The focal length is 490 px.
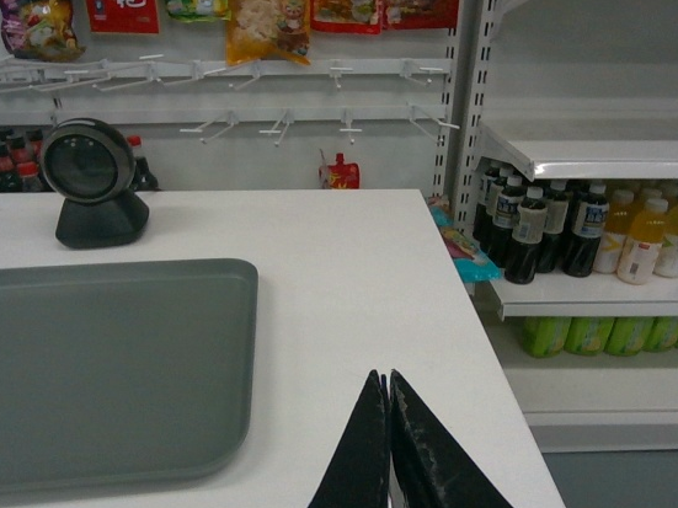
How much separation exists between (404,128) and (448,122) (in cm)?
10.7

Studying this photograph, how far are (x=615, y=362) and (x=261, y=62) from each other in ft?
3.651

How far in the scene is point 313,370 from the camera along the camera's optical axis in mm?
374

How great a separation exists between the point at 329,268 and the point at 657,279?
919 millimetres

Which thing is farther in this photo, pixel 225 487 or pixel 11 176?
pixel 11 176

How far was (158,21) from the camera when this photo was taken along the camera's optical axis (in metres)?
1.008

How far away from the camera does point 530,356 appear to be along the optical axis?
49.14 inches

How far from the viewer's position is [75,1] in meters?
1.005

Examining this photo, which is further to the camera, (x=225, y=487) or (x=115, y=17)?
(x=115, y=17)

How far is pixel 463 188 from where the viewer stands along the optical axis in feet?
4.138

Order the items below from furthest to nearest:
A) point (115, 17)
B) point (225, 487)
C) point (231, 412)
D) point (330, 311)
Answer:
point (115, 17), point (330, 311), point (231, 412), point (225, 487)

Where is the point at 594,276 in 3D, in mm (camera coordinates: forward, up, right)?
(1101, -50, 572)

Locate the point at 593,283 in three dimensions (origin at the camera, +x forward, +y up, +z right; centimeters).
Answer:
(107.5, -6.5, 55.6)

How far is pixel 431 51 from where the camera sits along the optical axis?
1111 millimetres

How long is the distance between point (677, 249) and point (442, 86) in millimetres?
624

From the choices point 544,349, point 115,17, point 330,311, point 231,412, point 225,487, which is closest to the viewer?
point 225,487

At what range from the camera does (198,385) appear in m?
0.353

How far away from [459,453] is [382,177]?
1.191m

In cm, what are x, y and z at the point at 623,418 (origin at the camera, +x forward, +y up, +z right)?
(108.7, -37.0, 63.6)

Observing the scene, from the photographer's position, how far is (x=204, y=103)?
112.9 centimetres

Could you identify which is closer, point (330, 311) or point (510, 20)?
point (330, 311)

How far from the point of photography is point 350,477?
0.070m
